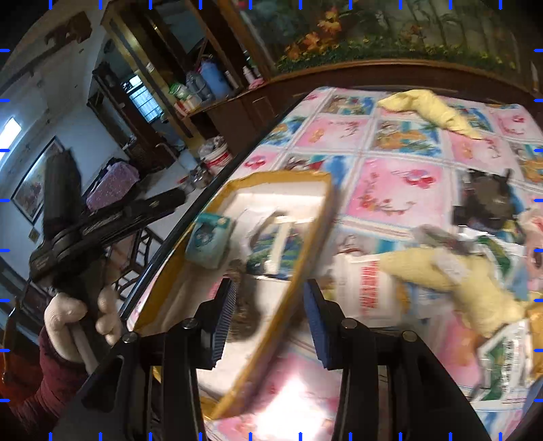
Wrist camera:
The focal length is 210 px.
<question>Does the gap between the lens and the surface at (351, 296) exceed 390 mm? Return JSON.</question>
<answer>{"result": false}</answer>
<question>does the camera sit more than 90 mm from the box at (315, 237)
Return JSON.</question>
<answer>{"result": true}</answer>
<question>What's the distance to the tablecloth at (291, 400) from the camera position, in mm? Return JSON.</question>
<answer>{"result_mm": 142}</answer>
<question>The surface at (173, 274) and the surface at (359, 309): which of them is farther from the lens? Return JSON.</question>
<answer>{"result": "surface at (173, 274)"}</answer>
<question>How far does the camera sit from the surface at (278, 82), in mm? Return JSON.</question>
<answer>{"result_mm": 1171}</answer>
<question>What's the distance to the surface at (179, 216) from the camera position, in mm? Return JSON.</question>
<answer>{"result_mm": 1995}</answer>
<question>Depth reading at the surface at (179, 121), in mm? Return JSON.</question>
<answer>{"result_mm": 1902}</answer>
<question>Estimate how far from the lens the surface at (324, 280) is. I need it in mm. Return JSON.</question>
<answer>{"result_mm": 208}</answer>
